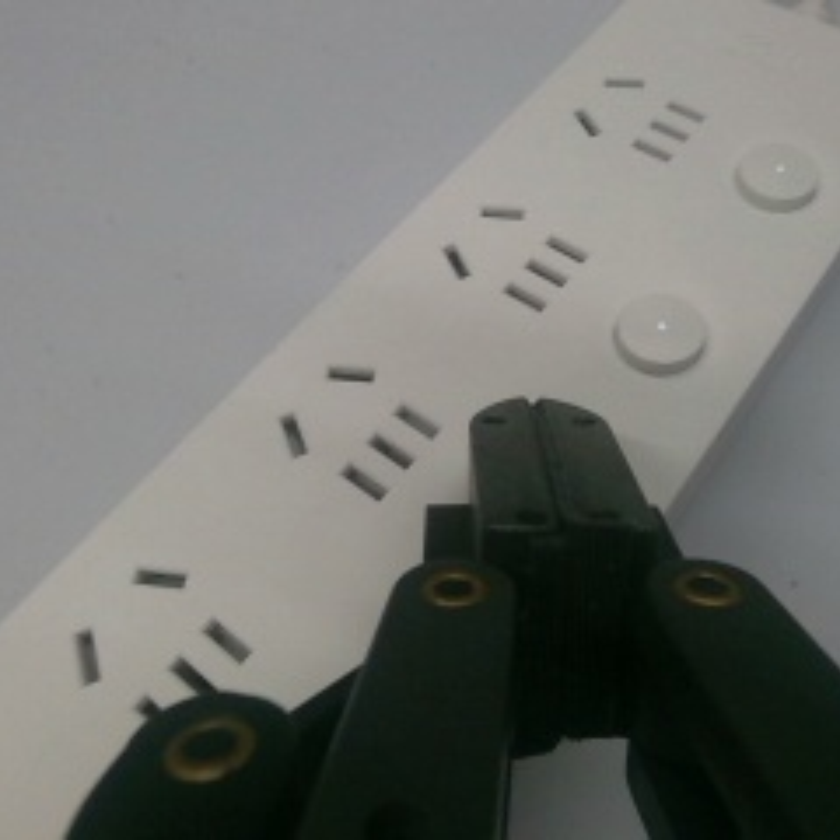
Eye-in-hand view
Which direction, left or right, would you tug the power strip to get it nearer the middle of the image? Left
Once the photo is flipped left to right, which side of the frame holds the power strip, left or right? Left
